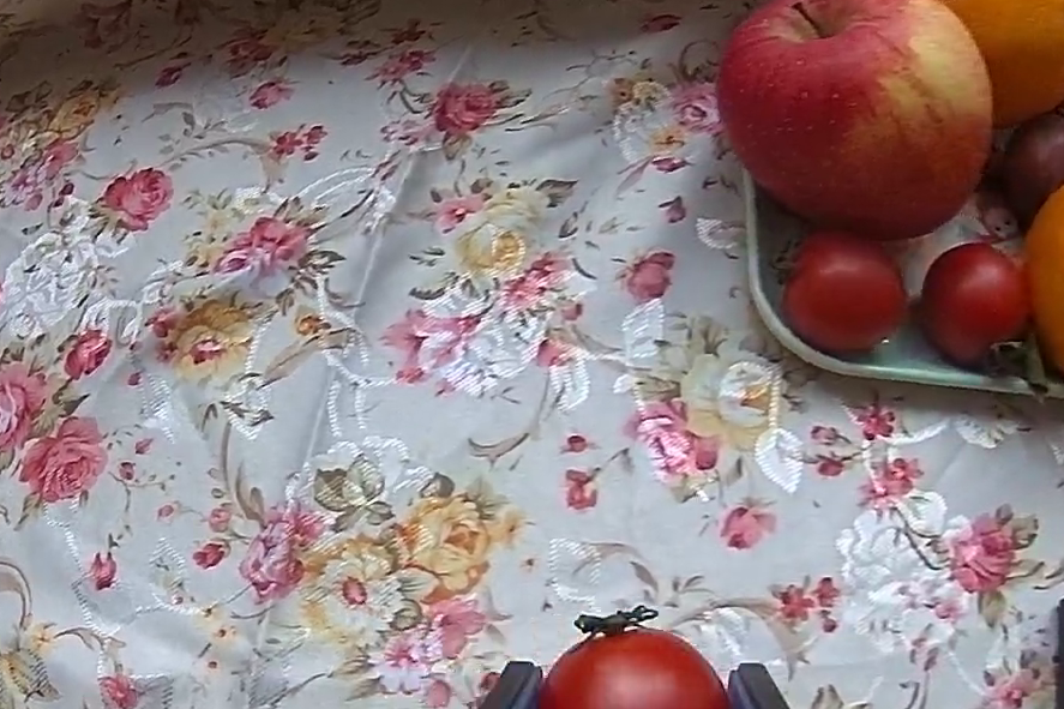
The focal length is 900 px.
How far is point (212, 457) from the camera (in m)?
0.220
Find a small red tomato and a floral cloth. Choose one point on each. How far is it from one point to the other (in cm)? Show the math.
Small red tomato: pixel (845, 298), depth ≈ 23.0 cm
Floral cloth: pixel (217, 302), depth ≈ 22.9 cm
Difference in the image plane ≈ 17.3 cm
Depth difference = 23.0 − 22.9 = 0.1 cm
Total distance = √(difference in the image plane² + depth difference²) = √(17.3² + 0.1²) = 17.3 cm
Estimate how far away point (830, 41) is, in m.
0.204
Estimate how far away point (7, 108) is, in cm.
24.7
